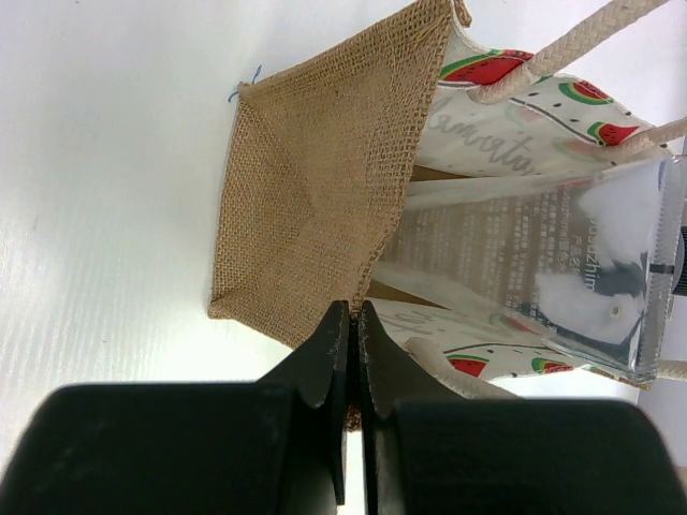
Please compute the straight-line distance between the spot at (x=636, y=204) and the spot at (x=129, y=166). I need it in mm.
248

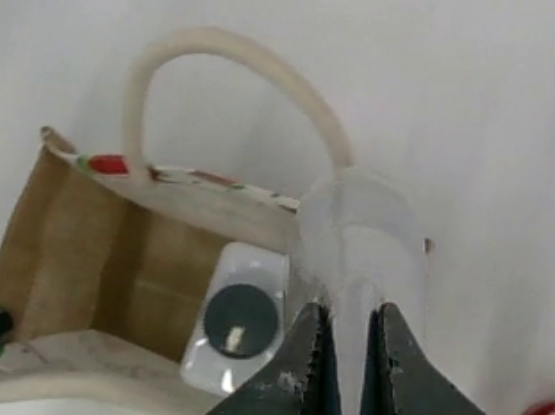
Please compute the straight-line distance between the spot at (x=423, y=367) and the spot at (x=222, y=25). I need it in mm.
483

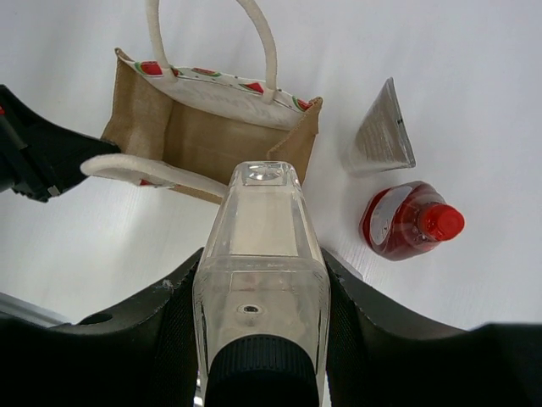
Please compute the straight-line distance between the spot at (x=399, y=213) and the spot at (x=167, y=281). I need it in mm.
273

